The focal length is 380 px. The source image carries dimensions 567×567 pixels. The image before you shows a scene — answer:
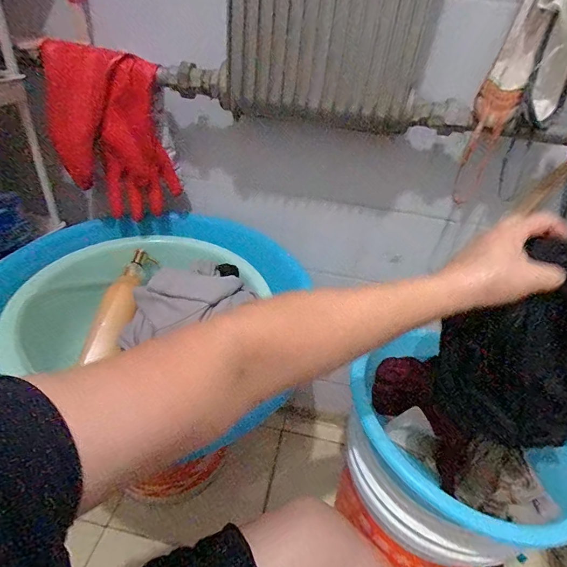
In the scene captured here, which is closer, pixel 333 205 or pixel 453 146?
pixel 453 146

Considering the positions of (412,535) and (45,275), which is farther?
(45,275)

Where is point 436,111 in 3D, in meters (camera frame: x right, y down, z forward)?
(0.204, -0.229, 0.510)

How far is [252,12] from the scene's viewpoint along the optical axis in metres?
0.453

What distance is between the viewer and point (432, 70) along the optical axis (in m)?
0.549

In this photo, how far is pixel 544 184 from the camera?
586 mm

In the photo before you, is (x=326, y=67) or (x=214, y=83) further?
(x=214, y=83)

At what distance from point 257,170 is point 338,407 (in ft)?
2.074

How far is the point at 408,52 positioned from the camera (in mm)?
466

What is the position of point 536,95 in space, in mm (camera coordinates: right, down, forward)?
(309, -230, 469)

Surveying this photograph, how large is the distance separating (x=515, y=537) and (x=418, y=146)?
53.0 cm

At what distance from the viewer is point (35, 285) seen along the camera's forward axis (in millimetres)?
573

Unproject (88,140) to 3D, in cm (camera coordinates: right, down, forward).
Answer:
(-26.8, -19.6, 52.5)

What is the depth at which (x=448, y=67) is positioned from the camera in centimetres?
55.2

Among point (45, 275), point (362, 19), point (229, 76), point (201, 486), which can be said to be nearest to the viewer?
point (362, 19)

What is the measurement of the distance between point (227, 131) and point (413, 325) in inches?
17.60

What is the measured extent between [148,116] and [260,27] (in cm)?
21.2

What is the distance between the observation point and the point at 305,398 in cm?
98.3

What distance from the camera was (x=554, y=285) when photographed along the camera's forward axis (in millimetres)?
340

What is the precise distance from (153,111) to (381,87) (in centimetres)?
32.7

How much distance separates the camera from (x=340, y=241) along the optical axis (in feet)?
2.299

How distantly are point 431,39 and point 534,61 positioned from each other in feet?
0.441

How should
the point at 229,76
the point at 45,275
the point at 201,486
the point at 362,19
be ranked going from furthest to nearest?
the point at 201,486, the point at 45,275, the point at 229,76, the point at 362,19
